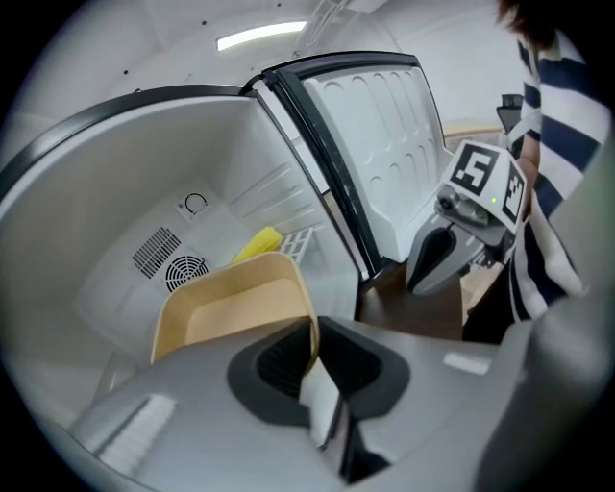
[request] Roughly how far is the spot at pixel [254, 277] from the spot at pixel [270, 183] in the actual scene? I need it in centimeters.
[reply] The vector from the spot at pixel [254, 277] to the spot at pixel [270, 183] has a length of 17.2 cm.
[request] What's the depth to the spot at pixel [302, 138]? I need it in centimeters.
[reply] The distance from the camera to the spot at pixel [302, 138] is 19.1 cm.
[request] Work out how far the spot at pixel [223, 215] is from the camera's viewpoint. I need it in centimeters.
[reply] The depth of the spot at pixel [223, 215] is 30.8 cm.
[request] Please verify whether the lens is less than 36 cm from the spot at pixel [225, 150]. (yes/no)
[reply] Yes.
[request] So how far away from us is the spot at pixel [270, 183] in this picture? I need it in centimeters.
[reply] The distance from the camera to the spot at pixel [270, 183] is 24.4 cm.
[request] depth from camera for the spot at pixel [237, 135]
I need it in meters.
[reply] In camera coordinates, the spot at pixel [237, 135] has a depth of 0.189 m.
